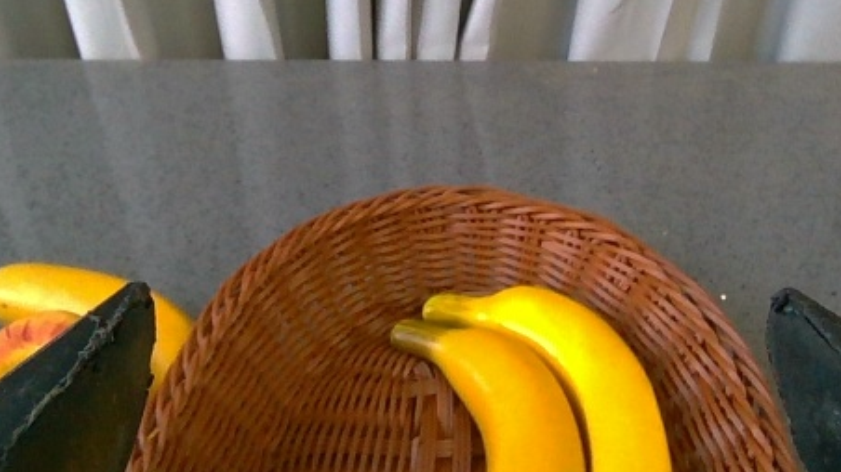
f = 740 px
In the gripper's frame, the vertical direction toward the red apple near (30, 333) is down.
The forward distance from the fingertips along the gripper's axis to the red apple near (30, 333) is 0.178 metres.
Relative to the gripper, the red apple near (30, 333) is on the left.
